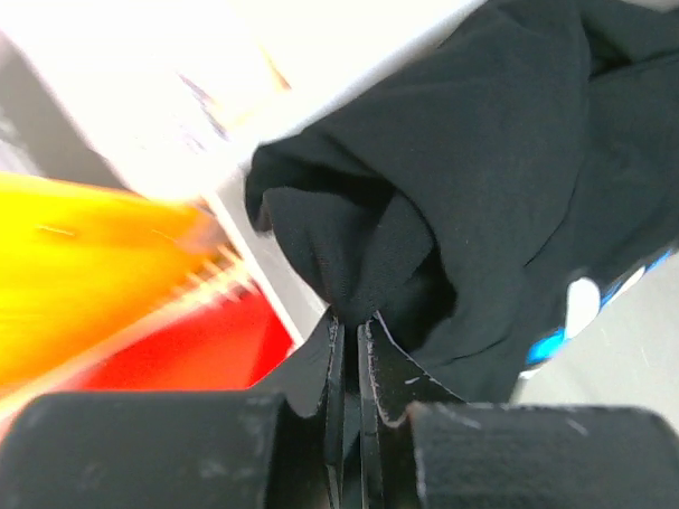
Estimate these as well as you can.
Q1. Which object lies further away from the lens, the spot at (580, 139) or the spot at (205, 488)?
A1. The spot at (580, 139)

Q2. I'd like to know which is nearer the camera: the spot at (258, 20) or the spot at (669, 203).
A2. The spot at (669, 203)

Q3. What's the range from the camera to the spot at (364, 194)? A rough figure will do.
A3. 0.17 meters

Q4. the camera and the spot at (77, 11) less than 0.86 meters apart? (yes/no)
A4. Yes

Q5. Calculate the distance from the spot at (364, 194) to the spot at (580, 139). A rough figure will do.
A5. 0.16 meters

